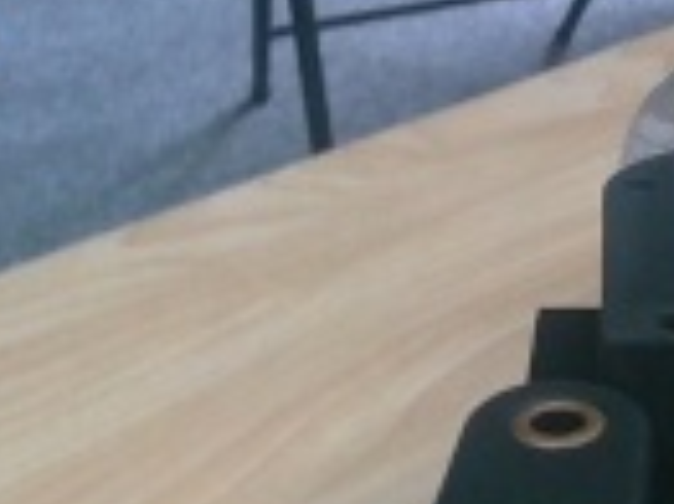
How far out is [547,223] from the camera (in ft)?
1.437

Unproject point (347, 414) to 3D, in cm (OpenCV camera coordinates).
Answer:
(0.5, 5.4, 38.3)

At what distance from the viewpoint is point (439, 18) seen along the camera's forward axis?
1532 mm

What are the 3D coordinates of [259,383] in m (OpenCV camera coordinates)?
(-0.023, 0.044, 0.396)

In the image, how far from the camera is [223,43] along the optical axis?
5.070ft

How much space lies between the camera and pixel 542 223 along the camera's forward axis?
438 millimetres

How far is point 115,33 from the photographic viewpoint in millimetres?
1570

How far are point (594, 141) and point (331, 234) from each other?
0.121 m

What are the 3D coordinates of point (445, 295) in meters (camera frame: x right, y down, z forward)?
(0.041, 0.016, 0.416)

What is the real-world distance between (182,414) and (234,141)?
103.4 cm

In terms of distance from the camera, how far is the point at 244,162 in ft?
4.504

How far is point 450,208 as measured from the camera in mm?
449

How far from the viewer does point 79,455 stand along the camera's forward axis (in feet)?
1.255

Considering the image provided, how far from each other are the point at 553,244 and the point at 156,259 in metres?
0.147

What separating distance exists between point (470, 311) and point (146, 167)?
3.323 ft

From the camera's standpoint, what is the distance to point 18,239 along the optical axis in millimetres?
1318
